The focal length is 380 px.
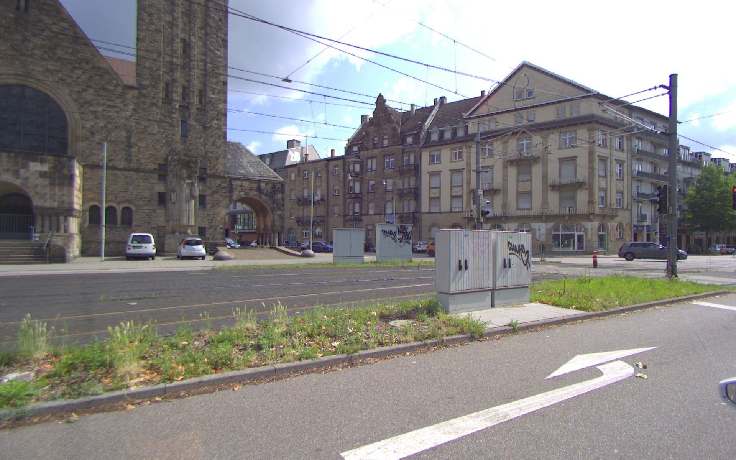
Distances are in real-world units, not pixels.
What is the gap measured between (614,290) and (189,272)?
1301 cm

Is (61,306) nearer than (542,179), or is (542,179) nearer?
(61,306)

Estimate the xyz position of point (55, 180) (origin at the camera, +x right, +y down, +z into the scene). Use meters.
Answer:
(-21.02, -3.36, 25.18)

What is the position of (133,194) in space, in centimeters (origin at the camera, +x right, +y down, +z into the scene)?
(-1911, -297, 3046)

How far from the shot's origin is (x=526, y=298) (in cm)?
794

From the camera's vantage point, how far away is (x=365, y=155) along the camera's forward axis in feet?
209

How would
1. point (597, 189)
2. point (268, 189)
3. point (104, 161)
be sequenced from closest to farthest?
point (104, 161) → point (268, 189) → point (597, 189)

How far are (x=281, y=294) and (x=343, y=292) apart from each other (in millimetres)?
1408

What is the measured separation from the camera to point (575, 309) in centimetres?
690

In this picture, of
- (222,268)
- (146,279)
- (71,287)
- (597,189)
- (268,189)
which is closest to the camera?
(71,287)

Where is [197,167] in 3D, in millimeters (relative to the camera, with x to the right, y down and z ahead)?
(-17478, -6335, 38094)

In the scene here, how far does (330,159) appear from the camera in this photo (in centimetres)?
6835

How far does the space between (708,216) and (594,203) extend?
2819 cm

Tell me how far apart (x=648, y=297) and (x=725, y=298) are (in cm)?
236

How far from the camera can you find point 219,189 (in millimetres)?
33820

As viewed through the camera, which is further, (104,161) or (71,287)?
(104,161)

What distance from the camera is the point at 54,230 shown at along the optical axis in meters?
23.9

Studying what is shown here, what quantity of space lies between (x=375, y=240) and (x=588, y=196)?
3591 cm

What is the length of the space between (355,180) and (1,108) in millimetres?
44588

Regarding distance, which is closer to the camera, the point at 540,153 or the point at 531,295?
the point at 531,295

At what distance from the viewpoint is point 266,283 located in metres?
10.4

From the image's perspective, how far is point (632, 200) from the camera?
166 feet

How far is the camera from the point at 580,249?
45636 millimetres
